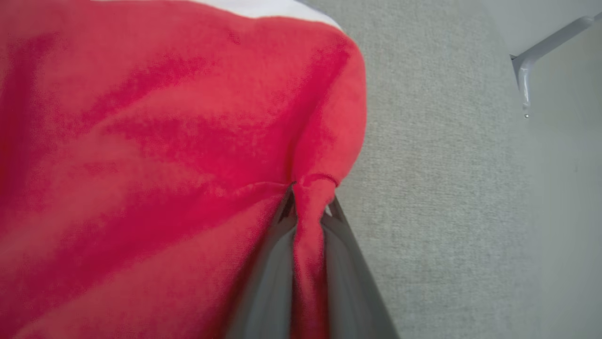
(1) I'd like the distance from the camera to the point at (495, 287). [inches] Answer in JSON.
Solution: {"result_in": 5.6}
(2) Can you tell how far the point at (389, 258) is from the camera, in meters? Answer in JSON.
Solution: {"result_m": 0.122}
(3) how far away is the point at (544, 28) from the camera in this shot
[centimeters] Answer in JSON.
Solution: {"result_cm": 50.3}
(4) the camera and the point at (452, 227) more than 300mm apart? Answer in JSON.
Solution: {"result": false}
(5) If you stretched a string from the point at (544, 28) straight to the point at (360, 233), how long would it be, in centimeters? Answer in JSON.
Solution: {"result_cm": 75.8}
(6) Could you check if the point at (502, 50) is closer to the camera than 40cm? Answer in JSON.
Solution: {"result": true}
